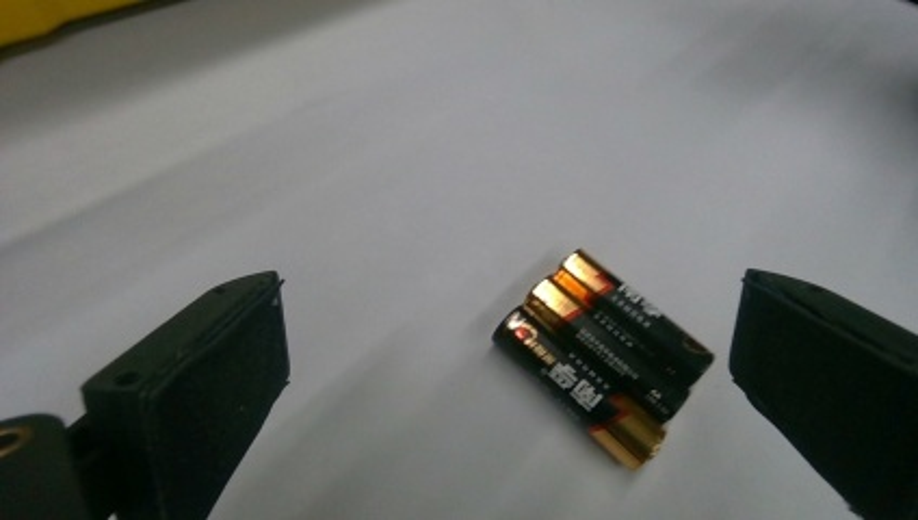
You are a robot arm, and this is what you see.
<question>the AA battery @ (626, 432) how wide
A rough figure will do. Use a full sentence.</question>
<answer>Edge to edge, the AA battery @ (626, 432) spans 13 mm.</answer>
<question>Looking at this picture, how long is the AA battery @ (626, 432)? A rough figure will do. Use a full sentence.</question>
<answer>The object referred to as the AA battery @ (626, 432) is roughly 50 mm long.</answer>
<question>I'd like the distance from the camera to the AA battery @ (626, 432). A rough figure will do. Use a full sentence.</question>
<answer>The AA battery @ (626, 432) sits 119 mm from the camera.</answer>
